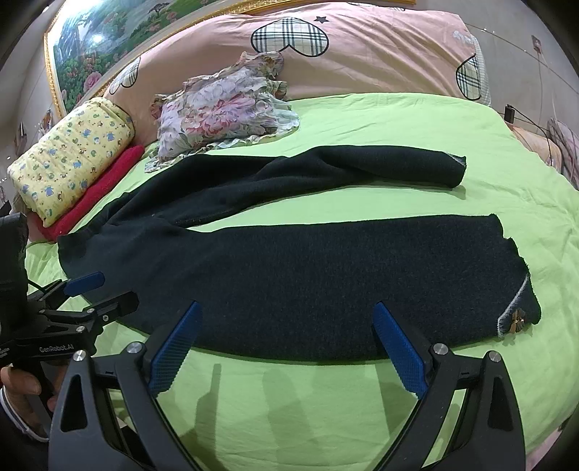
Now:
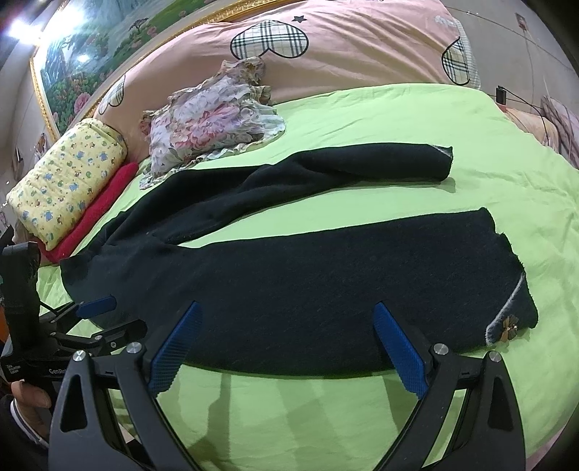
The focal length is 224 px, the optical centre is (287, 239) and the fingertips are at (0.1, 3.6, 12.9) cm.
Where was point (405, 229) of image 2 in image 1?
[423, 226]
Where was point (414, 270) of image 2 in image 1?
[431, 264]
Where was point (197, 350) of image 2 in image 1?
[202, 338]
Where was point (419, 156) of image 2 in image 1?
[434, 161]
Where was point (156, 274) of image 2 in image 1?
[164, 255]
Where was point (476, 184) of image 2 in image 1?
[483, 194]
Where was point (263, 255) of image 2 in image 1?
[281, 243]
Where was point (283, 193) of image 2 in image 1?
[302, 184]
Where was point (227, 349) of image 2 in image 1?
[235, 335]
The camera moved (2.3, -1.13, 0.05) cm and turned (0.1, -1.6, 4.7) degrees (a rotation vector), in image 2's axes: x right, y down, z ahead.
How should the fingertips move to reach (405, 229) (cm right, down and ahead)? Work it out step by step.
Same point in image 1: (423, 226)
Lens distortion: too large to triangulate
Depth ≈ 15.0 cm
Right of the camera ≈ 8.8 cm
Down from the camera ≈ -0.8 cm
From the fingertips = (right, down, depth) - fingertips = (8.8, -0.8, 15.0) - (0.1, 3.6, 12.9) = (8.7, -4.4, 2.1) cm
Between the fingers? no
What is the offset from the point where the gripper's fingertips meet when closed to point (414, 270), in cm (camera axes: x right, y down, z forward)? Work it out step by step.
Same point in image 1: (431, 264)
Lens distortion: too large to triangulate
Depth ≈ 13.1 cm
Right of the camera ≈ 8.4 cm
Down from the camera ≈ 2.1 cm
From the fingertips = (right, down, depth) - fingertips = (8.4, 2.1, 13.1) - (0.1, 3.6, 12.9) = (8.3, -1.5, 0.2) cm
Between the fingers? no
